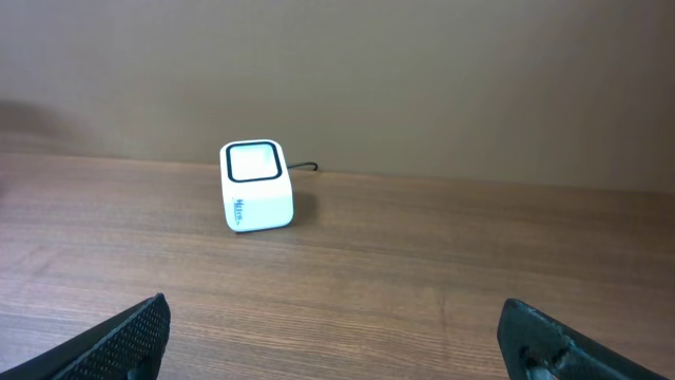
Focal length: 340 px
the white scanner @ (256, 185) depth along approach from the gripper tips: 339 mm
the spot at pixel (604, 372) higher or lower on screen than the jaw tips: lower
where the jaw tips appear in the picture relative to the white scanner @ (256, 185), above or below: below
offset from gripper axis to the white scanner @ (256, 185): left by 104 mm; down by 111 mm
